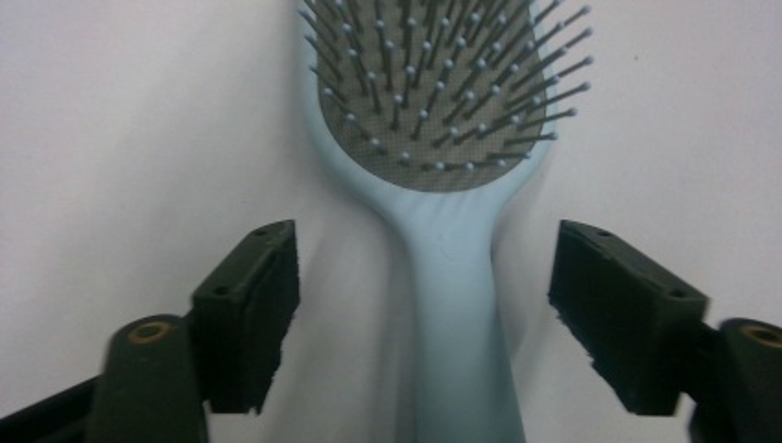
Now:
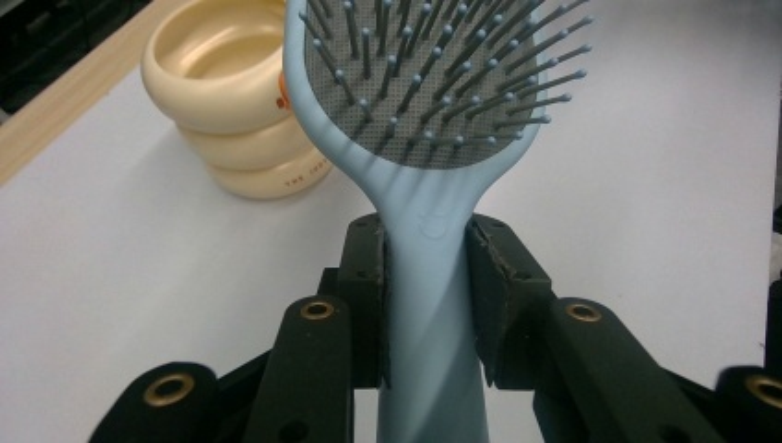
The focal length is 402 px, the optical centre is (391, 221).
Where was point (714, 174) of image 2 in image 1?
out of view
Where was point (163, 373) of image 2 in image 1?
on the gripper
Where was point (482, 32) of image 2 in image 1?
moved
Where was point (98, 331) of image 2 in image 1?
out of view
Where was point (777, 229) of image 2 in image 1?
out of view
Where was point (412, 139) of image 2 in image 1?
moved
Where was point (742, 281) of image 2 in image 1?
out of view
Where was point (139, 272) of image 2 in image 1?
out of view
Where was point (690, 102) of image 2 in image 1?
out of view
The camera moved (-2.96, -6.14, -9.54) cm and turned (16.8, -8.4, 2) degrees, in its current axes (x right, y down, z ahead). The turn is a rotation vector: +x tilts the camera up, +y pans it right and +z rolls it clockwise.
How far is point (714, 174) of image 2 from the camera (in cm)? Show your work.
In image 1: out of view, so can't triangulate
Depth ≈ 26.4 cm
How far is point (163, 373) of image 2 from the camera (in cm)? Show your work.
In image 1: it moves with the camera, so can't triangulate
Depth ≈ 6.0 cm
